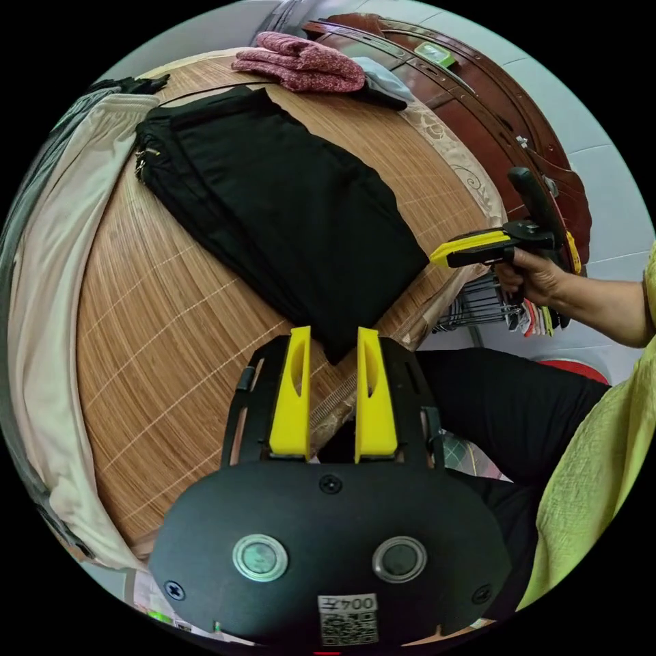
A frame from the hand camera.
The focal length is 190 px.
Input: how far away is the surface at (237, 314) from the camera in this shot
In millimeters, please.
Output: ~176 mm
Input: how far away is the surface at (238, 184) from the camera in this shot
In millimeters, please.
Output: ~167 mm
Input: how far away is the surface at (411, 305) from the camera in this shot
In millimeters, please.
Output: ~265 mm
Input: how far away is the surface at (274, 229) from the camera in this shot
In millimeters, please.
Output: ~186 mm
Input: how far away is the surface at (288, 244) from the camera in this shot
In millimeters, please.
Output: ~191 mm
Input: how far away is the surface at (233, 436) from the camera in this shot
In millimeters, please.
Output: ~62 mm
